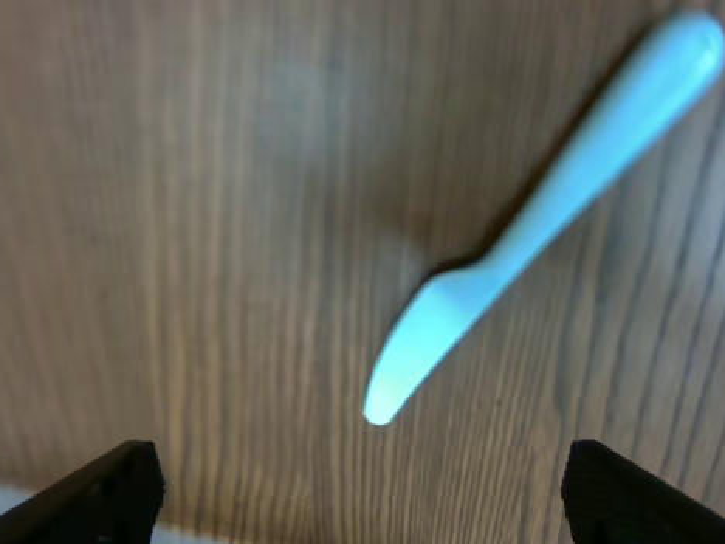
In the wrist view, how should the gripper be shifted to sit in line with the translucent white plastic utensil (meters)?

0.095 m to the right and 0.066 m up, roughly.

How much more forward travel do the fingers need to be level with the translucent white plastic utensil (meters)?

Close to 0.091 m.

